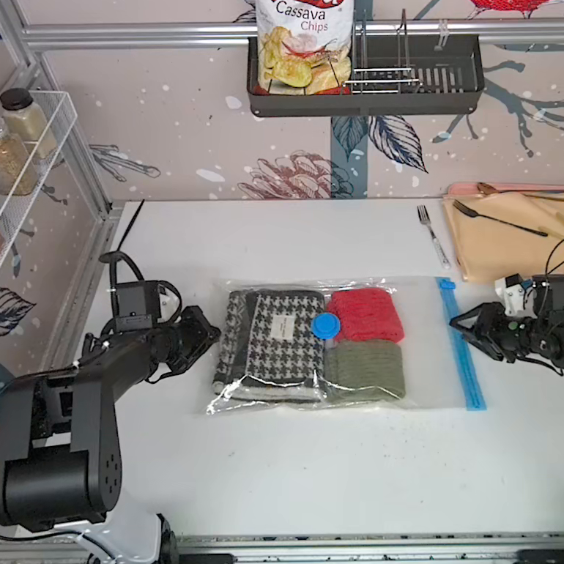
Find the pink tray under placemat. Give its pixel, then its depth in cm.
(453, 190), 126.7 cm
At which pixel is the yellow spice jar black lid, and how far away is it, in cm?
(23, 119), 81.9 cm
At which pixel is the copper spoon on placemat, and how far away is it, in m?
(484, 189), 1.241 m
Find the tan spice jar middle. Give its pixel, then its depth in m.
(2, 155), 0.761 m
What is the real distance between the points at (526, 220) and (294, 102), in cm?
60.4
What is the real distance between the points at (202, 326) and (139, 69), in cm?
54.0
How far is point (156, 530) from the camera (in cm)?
66.2
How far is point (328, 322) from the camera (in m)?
0.968
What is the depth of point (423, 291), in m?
1.057
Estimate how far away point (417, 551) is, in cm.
78.6
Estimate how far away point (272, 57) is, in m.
0.868
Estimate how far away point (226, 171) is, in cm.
123.8
